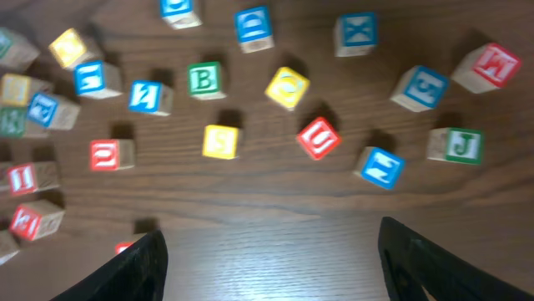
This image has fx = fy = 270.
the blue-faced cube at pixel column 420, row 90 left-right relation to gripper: Right
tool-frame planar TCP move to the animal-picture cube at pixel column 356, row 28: 3.3 inches to the right, 2.7 inches up
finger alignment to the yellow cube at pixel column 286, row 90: 0.8 inches to the right, 0.6 inches up
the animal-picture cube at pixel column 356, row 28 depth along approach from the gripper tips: 7.8 inches
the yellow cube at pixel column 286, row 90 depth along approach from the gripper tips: 7.2 inches
